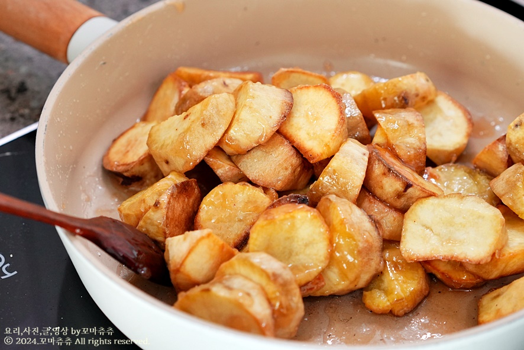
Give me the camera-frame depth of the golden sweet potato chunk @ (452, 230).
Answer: 36.3 cm
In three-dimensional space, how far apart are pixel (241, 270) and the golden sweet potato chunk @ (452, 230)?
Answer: 10.6 cm
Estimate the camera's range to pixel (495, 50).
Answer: 46.9 cm
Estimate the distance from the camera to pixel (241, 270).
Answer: 32.5 cm
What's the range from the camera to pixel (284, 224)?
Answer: 34.3 cm
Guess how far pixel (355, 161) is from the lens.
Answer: 37.5 cm
